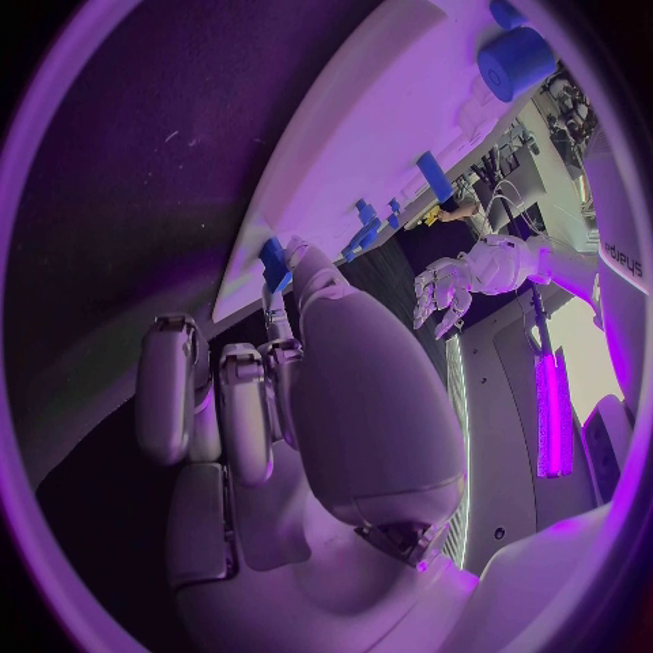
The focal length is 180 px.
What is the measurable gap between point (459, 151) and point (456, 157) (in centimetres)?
2.2

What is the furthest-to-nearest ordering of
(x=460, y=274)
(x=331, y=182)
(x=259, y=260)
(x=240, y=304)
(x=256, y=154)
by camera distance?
(x=460, y=274)
(x=240, y=304)
(x=259, y=260)
(x=331, y=182)
(x=256, y=154)

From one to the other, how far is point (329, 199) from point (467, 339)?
2986 millimetres

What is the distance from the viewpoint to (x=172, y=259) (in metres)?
0.07

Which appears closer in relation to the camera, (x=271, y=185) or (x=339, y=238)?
(x=271, y=185)

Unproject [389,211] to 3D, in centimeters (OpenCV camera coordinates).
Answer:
(12.2, -16.4, 28.8)

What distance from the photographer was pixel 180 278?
0.09 metres

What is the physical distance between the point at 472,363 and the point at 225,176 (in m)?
2.62

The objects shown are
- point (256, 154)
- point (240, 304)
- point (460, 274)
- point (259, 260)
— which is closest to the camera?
point (256, 154)

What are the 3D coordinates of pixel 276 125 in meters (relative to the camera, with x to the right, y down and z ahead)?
(-0.018, -0.065, 0.056)

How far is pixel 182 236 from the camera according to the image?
6.7 centimetres

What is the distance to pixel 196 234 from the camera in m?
0.07

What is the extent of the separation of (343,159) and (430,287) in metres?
0.34

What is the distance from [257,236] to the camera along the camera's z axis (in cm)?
10.4

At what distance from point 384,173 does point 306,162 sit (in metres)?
0.08

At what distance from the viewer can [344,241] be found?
0.26 meters

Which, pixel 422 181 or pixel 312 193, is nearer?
pixel 312 193

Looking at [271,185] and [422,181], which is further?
[422,181]

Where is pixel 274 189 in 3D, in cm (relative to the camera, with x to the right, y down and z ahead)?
(-2.2, -5.1, 7.5)

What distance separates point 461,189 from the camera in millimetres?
1068

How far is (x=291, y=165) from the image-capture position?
0.07 m

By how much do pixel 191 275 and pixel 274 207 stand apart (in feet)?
0.20

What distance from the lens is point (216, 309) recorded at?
147 millimetres
